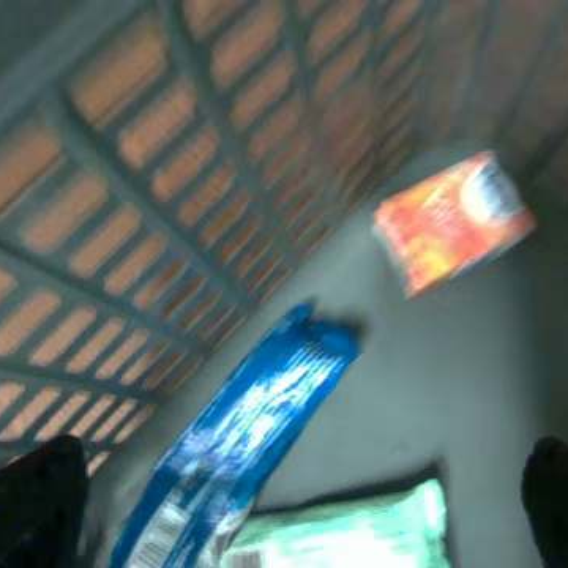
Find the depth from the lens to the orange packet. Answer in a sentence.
Looking through the camera, the orange packet is about 296 mm away.
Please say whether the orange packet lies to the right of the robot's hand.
Yes.
